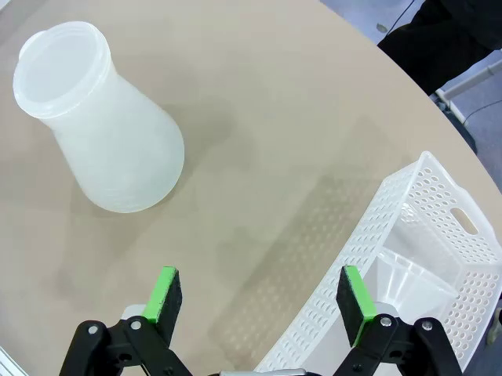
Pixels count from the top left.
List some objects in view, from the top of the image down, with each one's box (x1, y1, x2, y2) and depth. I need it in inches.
- translucent white plastic jar: [13, 22, 184, 212], 6.3 in
- white plastic basket: [256, 152, 502, 371], 11.7 in
- clear plastic cup: [373, 248, 458, 324], 11.3 in

